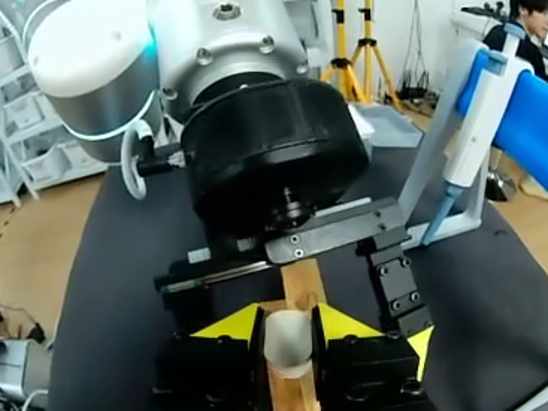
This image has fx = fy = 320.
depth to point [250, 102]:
9.3 centimetres
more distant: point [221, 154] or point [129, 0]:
point [129, 0]
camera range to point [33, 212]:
183.9 centimetres
